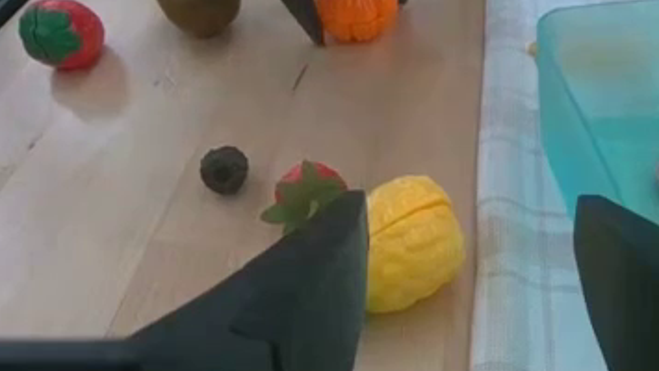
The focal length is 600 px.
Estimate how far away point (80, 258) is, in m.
0.275
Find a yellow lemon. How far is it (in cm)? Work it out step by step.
Pixel: (416, 234)
Edge pixels: (414, 302), (416, 177)
Apparent span = √((416 - 414)² + (302 - 177)²) = 125 px
Physical span ≈ 4.9 cm
Depth = focal length × physical span / apparent span = 600 × 4.9 / 125 = 23.5 cm
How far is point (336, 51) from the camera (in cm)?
38.1
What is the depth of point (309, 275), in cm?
7.4
